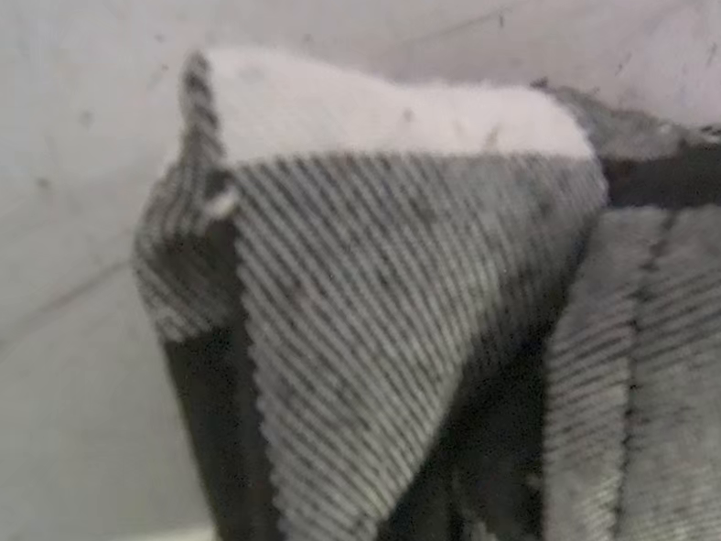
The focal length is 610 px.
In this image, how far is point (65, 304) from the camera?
7.7 centimetres

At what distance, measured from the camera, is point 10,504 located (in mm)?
82

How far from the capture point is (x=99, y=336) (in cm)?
8.0

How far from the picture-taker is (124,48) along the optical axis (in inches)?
2.77

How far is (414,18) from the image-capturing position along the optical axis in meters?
0.087

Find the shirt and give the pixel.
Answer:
(481, 355)

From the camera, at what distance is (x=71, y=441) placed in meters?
0.083

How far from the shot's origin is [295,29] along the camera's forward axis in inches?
3.12
